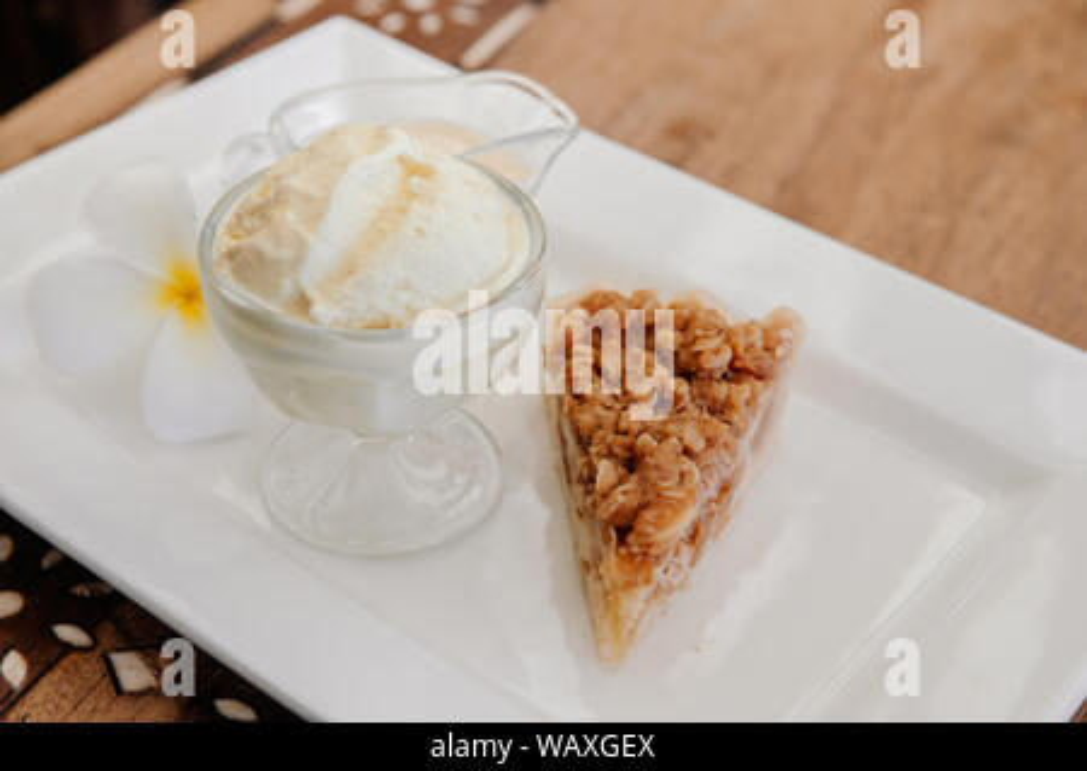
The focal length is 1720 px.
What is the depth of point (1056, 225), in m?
0.581
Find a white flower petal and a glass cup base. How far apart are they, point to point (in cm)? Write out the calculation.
White flower petal: pixel (90, 312), depth: about 47.7 cm
Glass cup base: pixel (382, 484), depth: about 46.7 cm
Offset across the image: about 9.4 cm
Depth offset = 47.7 - 46.7 = 1.0 cm
Distance = sqrt(offset across the image^2 + depth offset^2) = sqrt(9.4^2 + 1.0^2) = 9.5 cm
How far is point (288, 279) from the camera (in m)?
0.398
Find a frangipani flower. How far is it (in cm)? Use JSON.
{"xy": [143, 308], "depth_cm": 48.4}
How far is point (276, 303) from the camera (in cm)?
40.1
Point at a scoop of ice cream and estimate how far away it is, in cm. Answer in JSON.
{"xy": [373, 230], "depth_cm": 40.0}
